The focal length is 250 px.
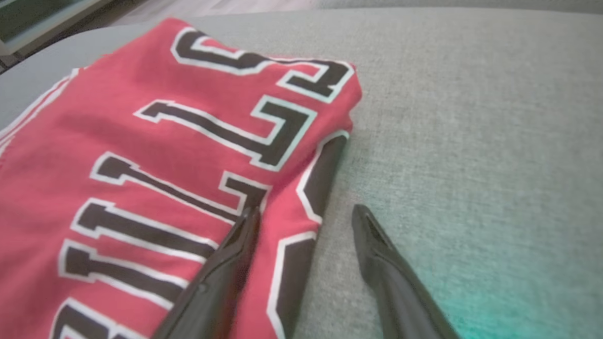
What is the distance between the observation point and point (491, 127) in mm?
107

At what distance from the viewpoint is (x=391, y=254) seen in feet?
0.252

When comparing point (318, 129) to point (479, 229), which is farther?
point (318, 129)

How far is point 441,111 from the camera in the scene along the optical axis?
4.63 inches

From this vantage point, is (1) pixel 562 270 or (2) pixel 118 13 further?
(2) pixel 118 13

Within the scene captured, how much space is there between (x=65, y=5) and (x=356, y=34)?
2.199m

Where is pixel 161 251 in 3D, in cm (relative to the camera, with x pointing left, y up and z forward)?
(5.2, -3.0, 8.9)

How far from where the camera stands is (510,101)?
0.115m

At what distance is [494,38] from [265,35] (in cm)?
16.4

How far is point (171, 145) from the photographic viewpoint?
103 mm

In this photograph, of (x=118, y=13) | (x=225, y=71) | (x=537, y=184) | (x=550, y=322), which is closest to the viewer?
(x=550, y=322)

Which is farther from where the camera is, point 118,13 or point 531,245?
point 118,13

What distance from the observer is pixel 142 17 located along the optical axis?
167.5 centimetres

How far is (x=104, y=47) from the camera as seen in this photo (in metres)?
0.292

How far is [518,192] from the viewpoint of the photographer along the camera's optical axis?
0.285 feet

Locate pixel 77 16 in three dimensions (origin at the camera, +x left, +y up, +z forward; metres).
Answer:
(1.347, 0.919, 1.525)

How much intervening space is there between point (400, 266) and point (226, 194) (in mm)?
70

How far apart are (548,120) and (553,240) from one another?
0.189 ft

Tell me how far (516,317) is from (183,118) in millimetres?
135

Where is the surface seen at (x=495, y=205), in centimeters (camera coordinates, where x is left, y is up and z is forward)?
(-6.8, -1.3, 8.5)

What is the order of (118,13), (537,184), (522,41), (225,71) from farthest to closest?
(118,13) > (522,41) > (225,71) > (537,184)

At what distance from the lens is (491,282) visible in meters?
0.071

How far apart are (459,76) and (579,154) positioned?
0.206 feet
